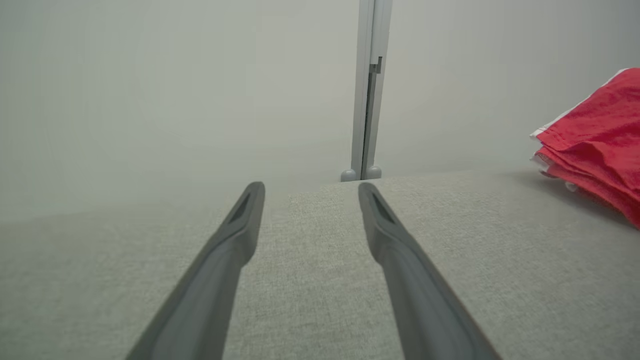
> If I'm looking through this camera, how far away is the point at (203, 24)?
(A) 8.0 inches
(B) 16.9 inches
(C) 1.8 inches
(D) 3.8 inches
B
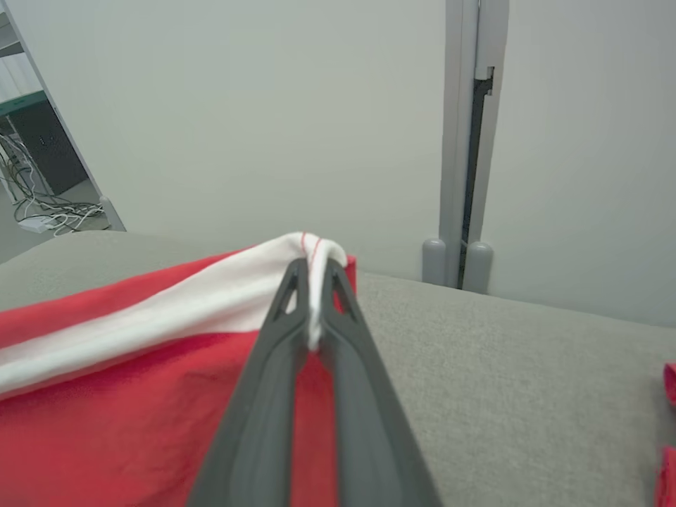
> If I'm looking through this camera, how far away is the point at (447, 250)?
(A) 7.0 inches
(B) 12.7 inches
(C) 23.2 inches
C
